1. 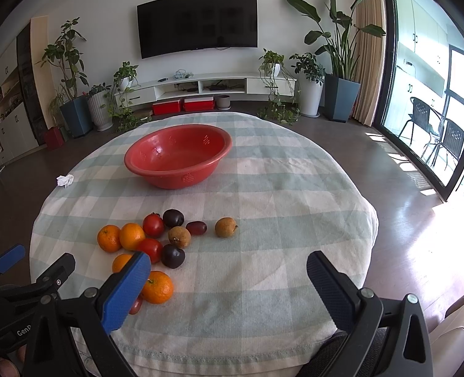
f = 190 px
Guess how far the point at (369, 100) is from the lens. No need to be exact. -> About 69 inches.
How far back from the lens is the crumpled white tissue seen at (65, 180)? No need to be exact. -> About 13 inches.
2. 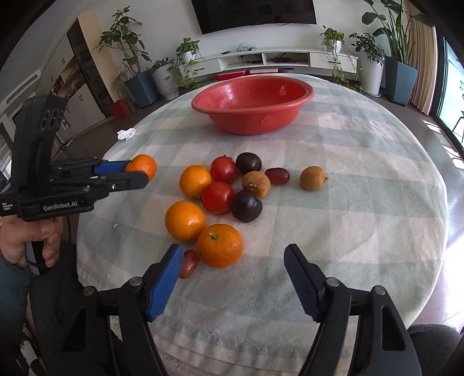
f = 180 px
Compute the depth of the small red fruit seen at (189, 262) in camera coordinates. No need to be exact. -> About 6 inches.
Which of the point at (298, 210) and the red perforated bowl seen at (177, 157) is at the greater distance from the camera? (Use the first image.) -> The red perforated bowl seen at (177, 157).
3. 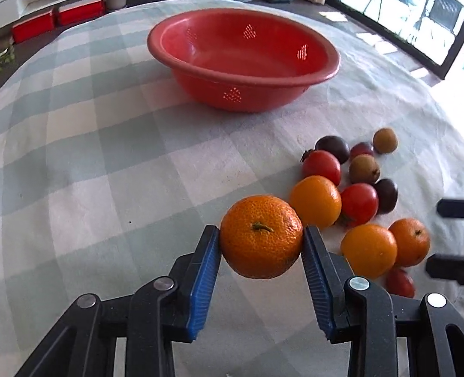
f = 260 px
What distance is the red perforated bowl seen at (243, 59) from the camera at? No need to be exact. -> About 12 inches.
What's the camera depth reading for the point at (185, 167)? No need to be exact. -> About 8 inches.
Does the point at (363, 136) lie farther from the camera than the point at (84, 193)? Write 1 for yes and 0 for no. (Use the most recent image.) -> 1
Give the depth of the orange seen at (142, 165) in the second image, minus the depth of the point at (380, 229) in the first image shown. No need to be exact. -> -26 inches.
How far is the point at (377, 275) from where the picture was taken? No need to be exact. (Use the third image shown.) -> About 6 inches.
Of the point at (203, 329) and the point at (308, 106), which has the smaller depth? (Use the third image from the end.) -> The point at (203, 329).
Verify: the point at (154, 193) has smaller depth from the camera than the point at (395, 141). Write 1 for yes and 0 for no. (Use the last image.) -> 1
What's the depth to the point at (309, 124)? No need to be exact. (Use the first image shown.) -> About 71 inches.
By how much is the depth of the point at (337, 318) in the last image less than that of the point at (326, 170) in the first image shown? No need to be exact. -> 11 inches.
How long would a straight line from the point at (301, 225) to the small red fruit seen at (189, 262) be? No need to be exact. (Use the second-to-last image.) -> About 4 inches.
